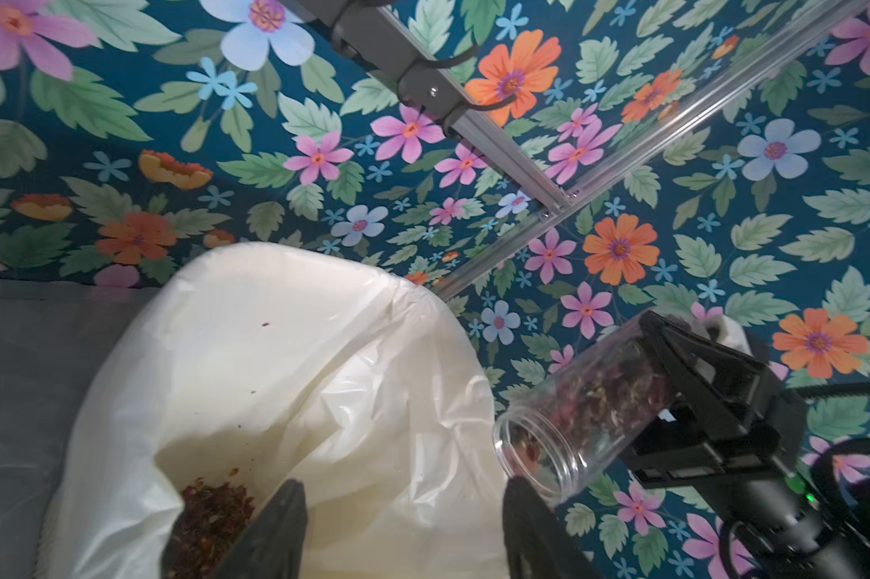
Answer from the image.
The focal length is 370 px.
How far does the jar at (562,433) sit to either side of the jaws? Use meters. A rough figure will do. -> 0.08 m right
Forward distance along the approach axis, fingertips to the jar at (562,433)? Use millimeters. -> 79 mm
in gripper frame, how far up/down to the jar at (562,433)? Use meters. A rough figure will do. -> 0.07 m down
